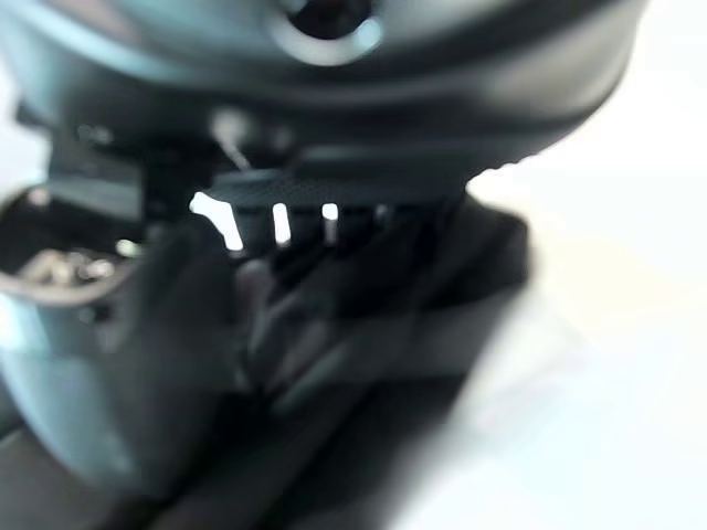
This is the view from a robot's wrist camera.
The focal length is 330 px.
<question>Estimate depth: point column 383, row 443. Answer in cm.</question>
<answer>Around 8.5 cm.</answer>
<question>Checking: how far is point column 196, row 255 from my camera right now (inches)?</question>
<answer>The camera is 2.4 in from point column 196, row 255.</answer>
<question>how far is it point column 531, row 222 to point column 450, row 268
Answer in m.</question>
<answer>My estimate is 0.031 m.</answer>
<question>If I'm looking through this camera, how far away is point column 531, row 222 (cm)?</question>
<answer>It's 10.4 cm away.</answer>
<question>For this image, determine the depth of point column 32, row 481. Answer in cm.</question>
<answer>Estimated at 7.6 cm.</answer>
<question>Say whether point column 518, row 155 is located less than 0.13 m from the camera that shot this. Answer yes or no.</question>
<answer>Yes</answer>
